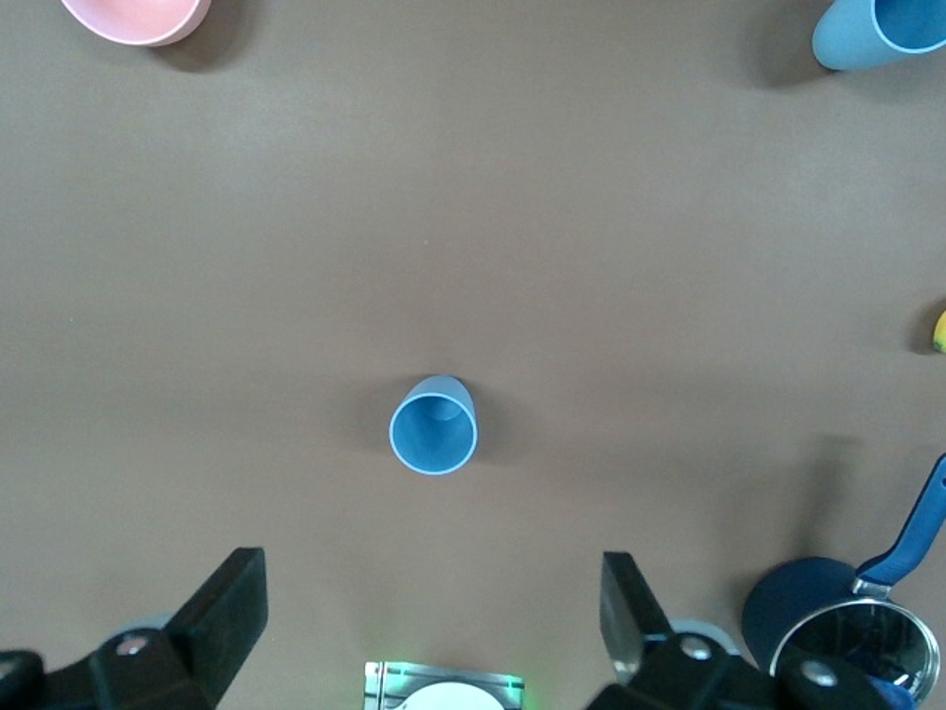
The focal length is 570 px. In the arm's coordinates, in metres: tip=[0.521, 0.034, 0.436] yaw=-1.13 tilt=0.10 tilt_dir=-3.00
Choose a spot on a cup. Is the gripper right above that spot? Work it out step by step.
Cup: pixel (432, 432)
Where the gripper would land: (474, 323)
Gap right in the image: about -0.044 m
Gap up in the image: about -0.107 m
Image right, in the arm's axes = (cos(yaw), sin(yaw)) = (cos(-1.13), sin(-1.13)) = (0.427, -0.904)
Image up, in the arm's axes = (-sin(yaw), cos(yaw)) = (0.904, 0.427)
Move = gap right * image right + gap up * image up = -0.044 * (0.427, -0.904) + (-0.107) * (0.904, 0.427) = (-0.116, -0.006) m
Target = tip + move = (0.521, 0.034) + (-0.116, -0.006) = (0.405, 0.028) m
Distance to move = sqrt((-0.116)^2 + (-0.006)^2) = 0.116 m
Lined up (within 0.02 m)? 0.116 >= 0.02, so no
